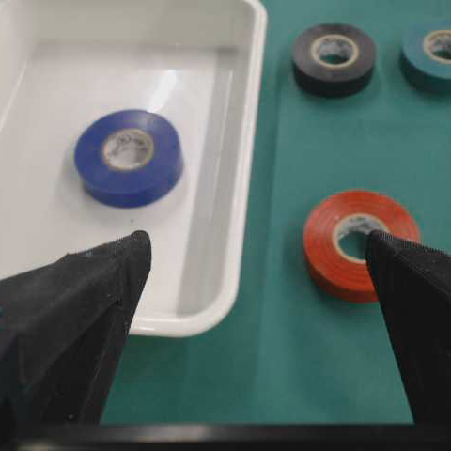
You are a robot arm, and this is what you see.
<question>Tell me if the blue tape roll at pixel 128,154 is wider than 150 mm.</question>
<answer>no</answer>
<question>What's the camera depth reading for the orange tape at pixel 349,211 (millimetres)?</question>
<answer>roughly 392 mm</answer>
